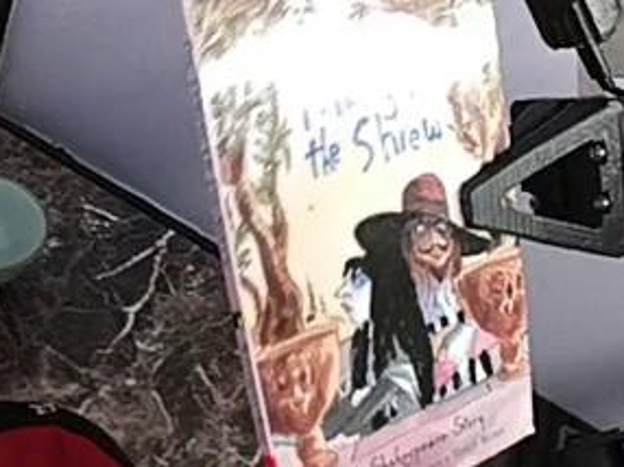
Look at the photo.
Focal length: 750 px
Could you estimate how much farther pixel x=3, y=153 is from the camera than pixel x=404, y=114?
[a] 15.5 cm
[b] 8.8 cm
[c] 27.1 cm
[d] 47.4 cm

[d] 47.4 cm

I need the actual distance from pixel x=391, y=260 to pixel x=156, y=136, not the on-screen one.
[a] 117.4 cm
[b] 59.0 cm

[b] 59.0 cm

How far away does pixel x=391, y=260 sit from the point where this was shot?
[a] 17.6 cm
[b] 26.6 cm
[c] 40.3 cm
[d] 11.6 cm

[b] 26.6 cm

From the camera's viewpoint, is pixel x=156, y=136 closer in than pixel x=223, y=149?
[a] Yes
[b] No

[b] No

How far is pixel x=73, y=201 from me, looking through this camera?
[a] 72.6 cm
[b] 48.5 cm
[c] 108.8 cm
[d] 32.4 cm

[a] 72.6 cm

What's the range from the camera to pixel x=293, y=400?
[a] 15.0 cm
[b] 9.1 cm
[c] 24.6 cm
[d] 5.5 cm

[c] 24.6 cm

